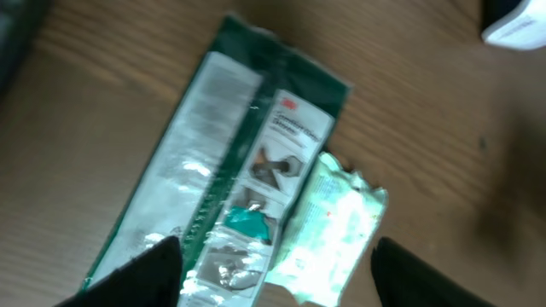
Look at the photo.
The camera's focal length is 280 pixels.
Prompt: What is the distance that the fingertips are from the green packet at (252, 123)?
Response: Approx. 6.4 inches

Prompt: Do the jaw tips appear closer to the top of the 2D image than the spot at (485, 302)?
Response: Yes

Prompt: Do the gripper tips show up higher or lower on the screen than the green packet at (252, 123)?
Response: Lower

